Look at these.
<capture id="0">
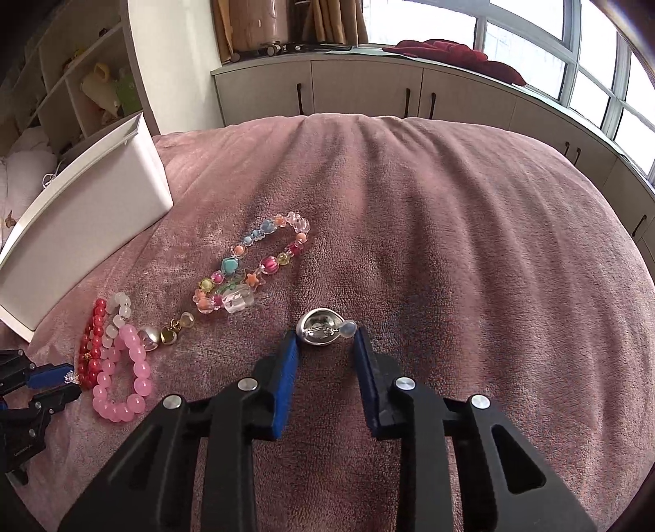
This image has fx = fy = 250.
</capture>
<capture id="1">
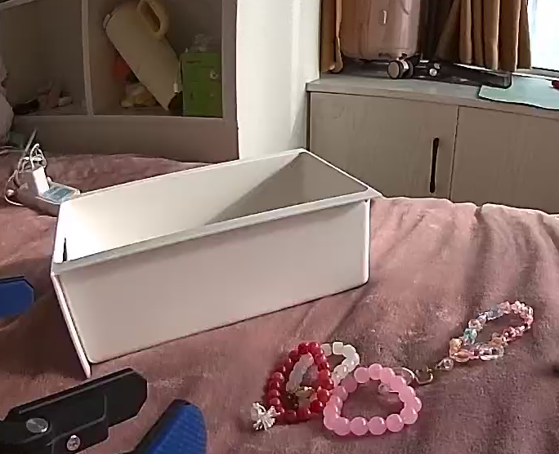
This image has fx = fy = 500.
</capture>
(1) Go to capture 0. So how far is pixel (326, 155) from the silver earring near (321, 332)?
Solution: About 18.8 cm
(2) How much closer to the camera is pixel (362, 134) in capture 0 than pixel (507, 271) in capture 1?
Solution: 20.1 cm
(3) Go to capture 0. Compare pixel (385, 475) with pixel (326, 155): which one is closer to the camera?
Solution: Pixel (385, 475)
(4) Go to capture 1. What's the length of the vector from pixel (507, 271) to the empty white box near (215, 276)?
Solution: About 28.8 cm
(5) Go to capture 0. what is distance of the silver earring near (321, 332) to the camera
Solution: About 12.0 cm
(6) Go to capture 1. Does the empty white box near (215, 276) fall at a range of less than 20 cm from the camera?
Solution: Nope
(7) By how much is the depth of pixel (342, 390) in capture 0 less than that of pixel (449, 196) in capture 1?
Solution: 102.7 cm
